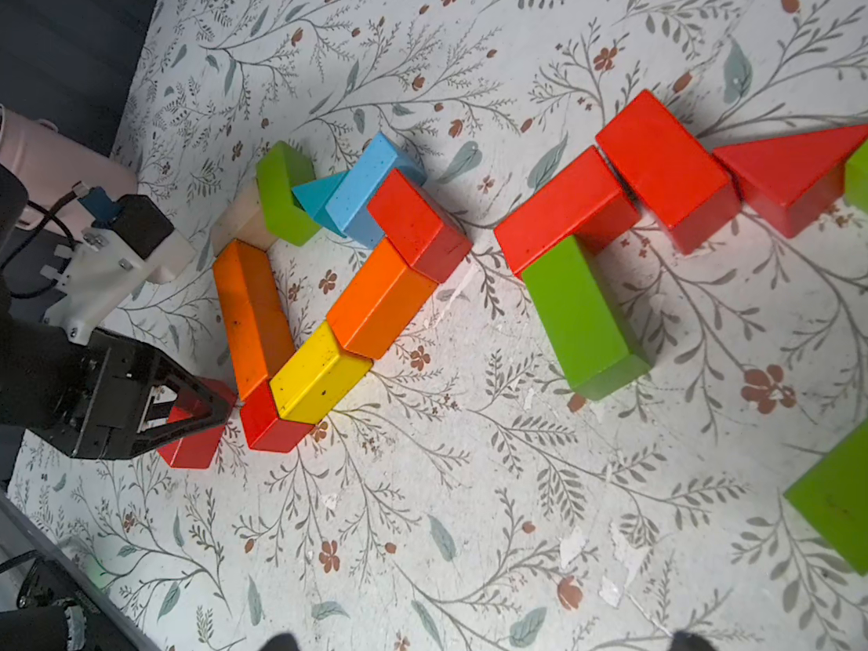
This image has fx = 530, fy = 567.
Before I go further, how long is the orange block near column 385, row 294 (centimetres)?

5.9 centimetres

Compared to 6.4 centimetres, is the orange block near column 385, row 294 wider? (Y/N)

N

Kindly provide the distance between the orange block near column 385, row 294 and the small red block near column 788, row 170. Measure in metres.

0.196 metres

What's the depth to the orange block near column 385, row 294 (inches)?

11.4 inches

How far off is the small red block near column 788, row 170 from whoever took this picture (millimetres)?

193 millimetres

